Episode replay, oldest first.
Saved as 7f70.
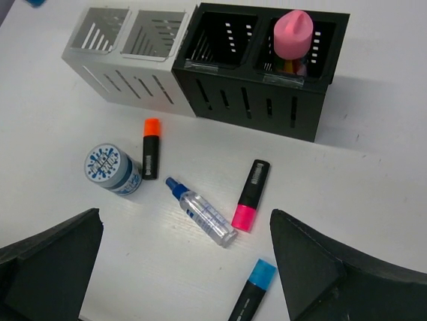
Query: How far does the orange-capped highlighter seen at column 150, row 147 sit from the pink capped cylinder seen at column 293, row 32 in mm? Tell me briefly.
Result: roughly 268 millimeters
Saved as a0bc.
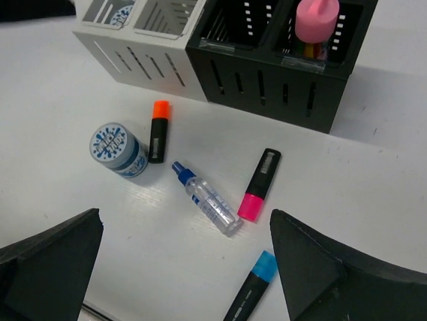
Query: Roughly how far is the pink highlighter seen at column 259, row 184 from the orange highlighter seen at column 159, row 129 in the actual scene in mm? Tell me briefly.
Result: The distance is about 181 millimeters.
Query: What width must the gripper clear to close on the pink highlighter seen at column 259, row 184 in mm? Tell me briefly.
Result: Roughly 26 millimeters.
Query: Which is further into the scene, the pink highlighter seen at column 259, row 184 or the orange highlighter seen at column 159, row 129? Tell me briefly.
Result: I think the orange highlighter.
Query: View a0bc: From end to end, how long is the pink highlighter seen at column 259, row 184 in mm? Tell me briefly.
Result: About 105 millimeters, I think.
